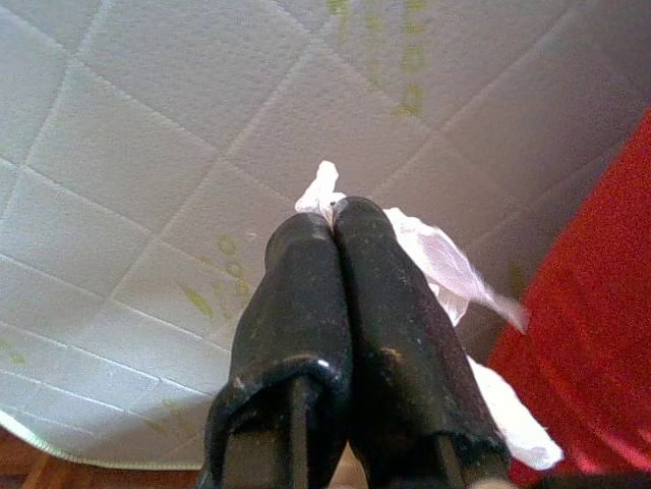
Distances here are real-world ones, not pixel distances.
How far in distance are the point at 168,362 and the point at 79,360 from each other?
10.1 cm

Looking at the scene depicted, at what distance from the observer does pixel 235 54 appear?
0.810ft

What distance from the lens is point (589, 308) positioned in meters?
0.213

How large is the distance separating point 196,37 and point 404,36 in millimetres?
123

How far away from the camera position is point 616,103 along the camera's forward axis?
0.259m

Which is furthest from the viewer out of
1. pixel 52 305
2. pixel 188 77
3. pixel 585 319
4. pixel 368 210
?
pixel 52 305

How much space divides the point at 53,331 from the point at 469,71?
17.88 inches

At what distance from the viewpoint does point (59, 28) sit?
0.239 m

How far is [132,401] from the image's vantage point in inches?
19.97

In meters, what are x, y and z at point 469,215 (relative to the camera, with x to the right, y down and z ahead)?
(0.116, -0.020, 0.316)

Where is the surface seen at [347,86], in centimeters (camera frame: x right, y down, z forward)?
(1.7, -9.8, 25.7)

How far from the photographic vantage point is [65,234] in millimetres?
340

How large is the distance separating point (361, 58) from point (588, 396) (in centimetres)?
24.0

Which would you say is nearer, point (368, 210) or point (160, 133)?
point (368, 210)

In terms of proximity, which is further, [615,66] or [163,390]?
[163,390]

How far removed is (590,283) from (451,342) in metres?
0.192

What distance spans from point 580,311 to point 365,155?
6.38 inches

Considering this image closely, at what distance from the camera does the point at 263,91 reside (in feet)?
0.853

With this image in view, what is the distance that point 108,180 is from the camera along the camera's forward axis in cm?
30.5

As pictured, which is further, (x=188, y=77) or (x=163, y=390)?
(x=163, y=390)

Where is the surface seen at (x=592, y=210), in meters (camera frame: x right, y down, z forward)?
(0.142, -0.016, 0.211)

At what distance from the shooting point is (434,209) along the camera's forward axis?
31.4cm

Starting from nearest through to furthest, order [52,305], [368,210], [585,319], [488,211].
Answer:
[368,210], [585,319], [488,211], [52,305]
